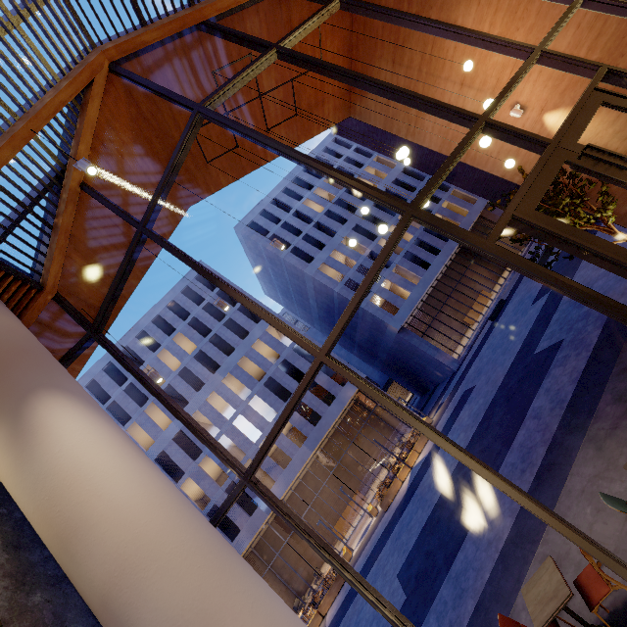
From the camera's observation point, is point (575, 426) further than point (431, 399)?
No

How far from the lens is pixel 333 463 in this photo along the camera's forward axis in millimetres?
31578

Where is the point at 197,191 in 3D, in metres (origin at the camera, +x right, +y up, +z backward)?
(-3.51, 3.68, -9.47)

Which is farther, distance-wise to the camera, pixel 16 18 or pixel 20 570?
pixel 16 18

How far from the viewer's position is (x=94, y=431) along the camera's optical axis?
3826 mm

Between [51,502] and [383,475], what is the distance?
94.2 ft

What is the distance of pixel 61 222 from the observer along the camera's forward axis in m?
6.02

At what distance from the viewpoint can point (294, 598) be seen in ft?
88.6

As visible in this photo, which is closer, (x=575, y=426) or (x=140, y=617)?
(x=140, y=617)

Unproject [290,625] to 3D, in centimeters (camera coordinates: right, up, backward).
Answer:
(-23, -305, -307)

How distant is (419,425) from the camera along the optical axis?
3.84m

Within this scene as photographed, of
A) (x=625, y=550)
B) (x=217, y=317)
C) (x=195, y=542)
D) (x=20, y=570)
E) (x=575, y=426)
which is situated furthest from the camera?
(x=217, y=317)

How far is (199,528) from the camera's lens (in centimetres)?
345

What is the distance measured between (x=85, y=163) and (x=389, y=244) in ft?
14.9

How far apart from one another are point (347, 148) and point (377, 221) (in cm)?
1084

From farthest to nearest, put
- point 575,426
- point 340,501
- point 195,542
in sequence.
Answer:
point 340,501 → point 575,426 → point 195,542

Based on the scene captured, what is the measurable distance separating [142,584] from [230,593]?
0.82 m

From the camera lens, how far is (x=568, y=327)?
1133cm

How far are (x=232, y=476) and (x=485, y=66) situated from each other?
1082 inches

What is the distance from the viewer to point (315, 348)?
4.36 meters

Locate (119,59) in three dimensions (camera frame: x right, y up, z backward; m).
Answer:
(-3.85, 5.03, -6.21)

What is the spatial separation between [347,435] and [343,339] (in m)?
13.0

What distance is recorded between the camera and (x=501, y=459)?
9.90 meters
